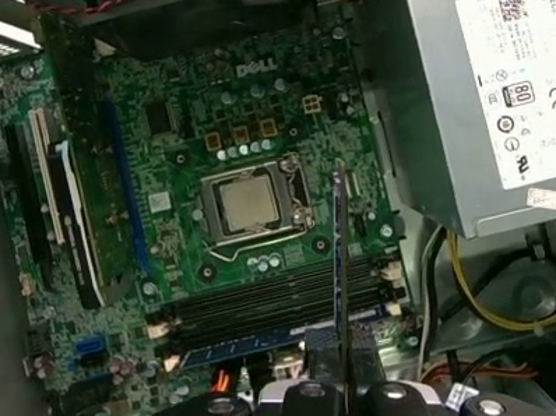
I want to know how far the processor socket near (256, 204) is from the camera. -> Approximately 13.9 in
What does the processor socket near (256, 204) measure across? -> Approximately 2.6 in
